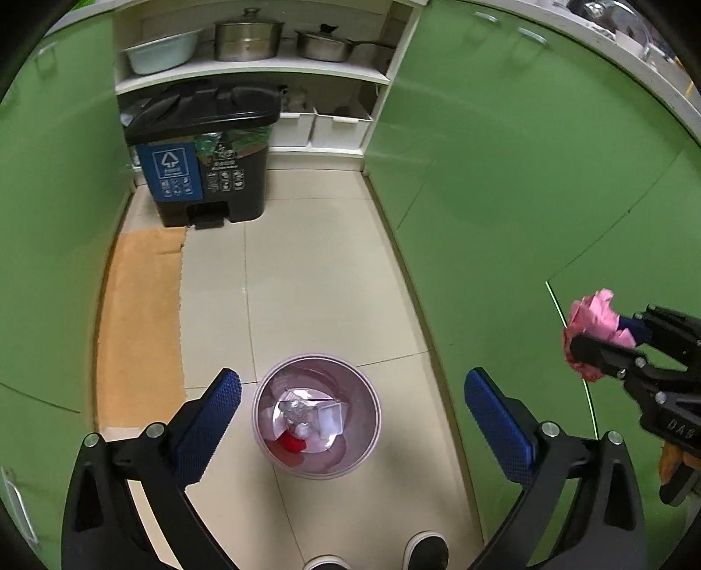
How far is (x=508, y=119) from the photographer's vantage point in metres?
0.351

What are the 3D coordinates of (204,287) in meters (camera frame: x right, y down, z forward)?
(-0.402, -0.025, 0.649)

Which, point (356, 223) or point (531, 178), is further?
point (356, 223)

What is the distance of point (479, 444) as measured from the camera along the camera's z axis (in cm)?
51.8

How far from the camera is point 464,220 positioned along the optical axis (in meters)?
0.531

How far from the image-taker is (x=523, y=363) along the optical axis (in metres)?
0.411

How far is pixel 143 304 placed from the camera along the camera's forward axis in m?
0.575

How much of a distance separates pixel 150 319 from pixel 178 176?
38.3cm

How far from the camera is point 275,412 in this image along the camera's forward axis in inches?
20.03

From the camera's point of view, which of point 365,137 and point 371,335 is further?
point 365,137

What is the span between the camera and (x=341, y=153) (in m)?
0.944

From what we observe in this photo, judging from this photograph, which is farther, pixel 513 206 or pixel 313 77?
pixel 313 77

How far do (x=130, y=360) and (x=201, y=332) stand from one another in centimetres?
22.5

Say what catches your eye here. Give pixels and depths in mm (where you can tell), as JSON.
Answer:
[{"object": "small round pink waste bin", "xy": [316, 416], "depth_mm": 519}, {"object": "black pedal bin", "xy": [202, 153], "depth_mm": 509}, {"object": "pink ball", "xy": [596, 316]}]

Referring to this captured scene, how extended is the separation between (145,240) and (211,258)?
0.873ft

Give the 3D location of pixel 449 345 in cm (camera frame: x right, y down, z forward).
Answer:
(23.7, 11.8, 62.7)

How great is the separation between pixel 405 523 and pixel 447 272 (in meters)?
0.632

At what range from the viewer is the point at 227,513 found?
0.404 meters
